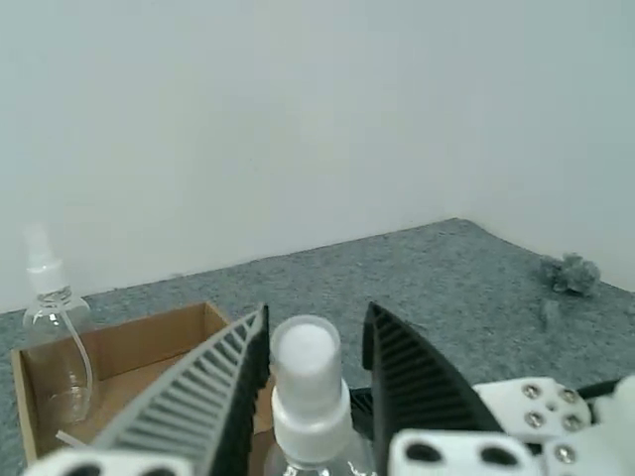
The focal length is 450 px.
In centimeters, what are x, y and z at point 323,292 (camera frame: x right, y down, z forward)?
(0.9, 6.1, 54.3)

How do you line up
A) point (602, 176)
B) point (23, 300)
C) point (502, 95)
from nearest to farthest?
point (23, 300) → point (602, 176) → point (502, 95)

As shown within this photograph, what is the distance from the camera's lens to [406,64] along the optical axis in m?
0.62

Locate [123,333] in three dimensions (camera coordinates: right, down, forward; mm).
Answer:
(-157, 75, 366)

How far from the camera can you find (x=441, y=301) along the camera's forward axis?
0.55 m

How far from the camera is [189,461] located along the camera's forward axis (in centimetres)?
7.2

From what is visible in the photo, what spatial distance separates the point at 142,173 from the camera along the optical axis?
477 mm

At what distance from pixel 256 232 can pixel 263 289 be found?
0.09 meters

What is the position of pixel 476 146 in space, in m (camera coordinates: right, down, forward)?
(0.276, -0.164, 0.771)

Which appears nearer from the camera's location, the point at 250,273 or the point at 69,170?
the point at 69,170

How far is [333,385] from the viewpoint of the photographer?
12.6cm

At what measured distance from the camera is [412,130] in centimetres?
68.1

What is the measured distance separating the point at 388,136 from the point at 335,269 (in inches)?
8.49

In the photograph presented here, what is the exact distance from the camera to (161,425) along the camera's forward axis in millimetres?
82

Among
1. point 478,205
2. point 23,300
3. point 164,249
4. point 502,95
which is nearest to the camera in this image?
point 23,300

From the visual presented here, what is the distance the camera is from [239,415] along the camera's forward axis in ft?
0.30

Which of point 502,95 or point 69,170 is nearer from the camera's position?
point 69,170

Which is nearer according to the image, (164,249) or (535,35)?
(164,249)

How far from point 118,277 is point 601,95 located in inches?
25.60

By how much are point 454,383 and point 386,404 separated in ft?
0.05

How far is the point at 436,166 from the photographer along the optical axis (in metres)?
0.75

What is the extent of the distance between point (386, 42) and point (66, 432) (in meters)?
0.55

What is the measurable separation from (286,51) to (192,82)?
11.8 cm
